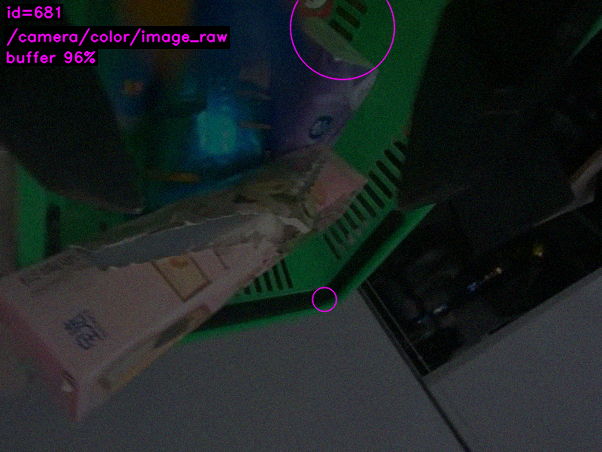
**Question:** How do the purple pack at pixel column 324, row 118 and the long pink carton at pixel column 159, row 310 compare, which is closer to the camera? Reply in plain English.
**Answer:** Of the purple pack at pixel column 324, row 118 and the long pink carton at pixel column 159, row 310, the camera is closer to the long pink carton.

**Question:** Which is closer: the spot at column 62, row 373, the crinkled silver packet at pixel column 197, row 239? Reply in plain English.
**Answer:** For the spot at column 62, row 373 versus the crinkled silver packet at pixel column 197, row 239, closer to the camera is the spot at column 62, row 373.

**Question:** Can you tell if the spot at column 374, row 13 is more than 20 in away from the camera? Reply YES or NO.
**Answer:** NO

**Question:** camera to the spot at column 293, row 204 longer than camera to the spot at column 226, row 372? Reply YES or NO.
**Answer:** NO

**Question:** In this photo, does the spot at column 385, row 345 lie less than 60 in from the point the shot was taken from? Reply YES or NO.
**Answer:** YES

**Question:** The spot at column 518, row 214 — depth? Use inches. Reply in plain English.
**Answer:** The range from the camera to the spot at column 518, row 214 is 35.4 in.

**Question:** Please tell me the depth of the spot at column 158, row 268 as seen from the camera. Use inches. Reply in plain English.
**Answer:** The camera is separated from the spot at column 158, row 268 by 6.9 in.

